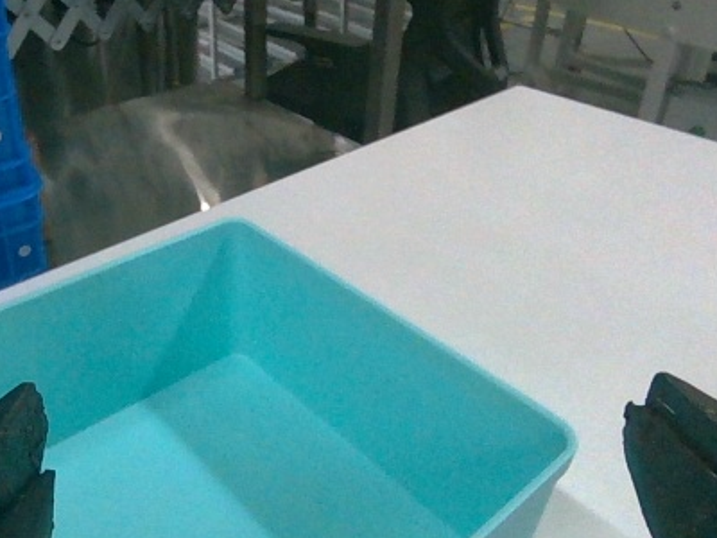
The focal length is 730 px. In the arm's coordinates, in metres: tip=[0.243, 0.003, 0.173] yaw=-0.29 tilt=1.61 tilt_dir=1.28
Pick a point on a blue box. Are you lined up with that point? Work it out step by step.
Blue box: at (284, 445)
Spot straight below the gripper: below the image
Gap right in the image ≈ -0.007 m
Gap up in the image ≈ 0.227 m
Image right, in the arm's axes = (cos(yaw), sin(yaw)) = (cos(-0.29), sin(-0.29)) = (0.958, -0.286)
Image up, in the arm's axes = (-sin(yaw), cos(yaw)) = (0.286, 0.958)
Move = gap right × image right + gap up × image up = -0.007 × (0.958, -0.286) + 0.227 × (0.286, 0.958) = (0.058, 0.219) m
Target = tip + move = (0.243, 0.003) + (0.058, 0.219) = (0.301, 0.222) m
Distance to move = √(0.058² + 0.219²) = 0.227 m
Lined up (within 0.02 m)? 0.227 ≥ 0.02, so no
